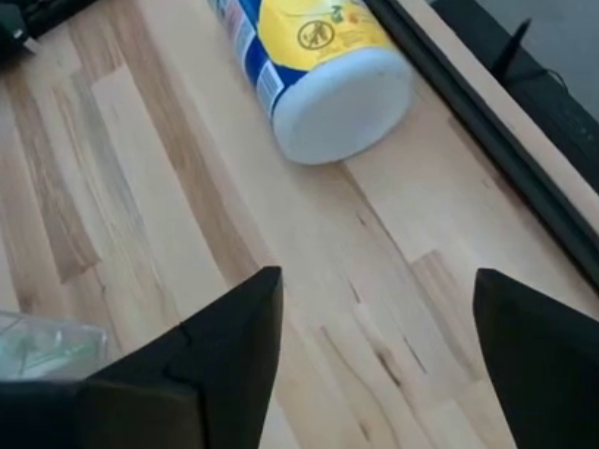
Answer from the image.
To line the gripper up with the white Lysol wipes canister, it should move 1.5cm to the left and 3.0cm up.
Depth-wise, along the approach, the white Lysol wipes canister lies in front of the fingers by 21.2cm.
